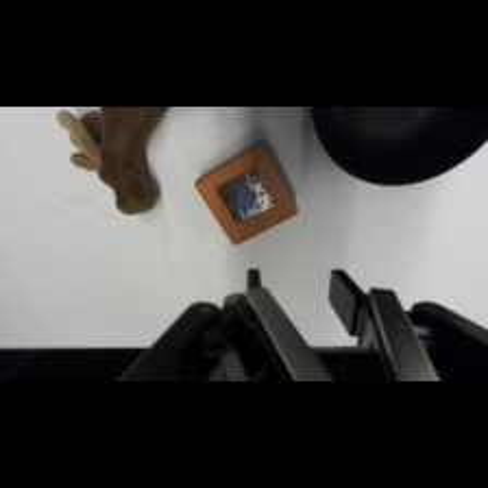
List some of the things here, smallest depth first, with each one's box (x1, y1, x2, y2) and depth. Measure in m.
- brown moose plush toy: [57, 107, 168, 216], 0.276 m
- orange square box: [196, 144, 298, 244], 0.287 m
- black bowl: [312, 107, 488, 185], 0.304 m

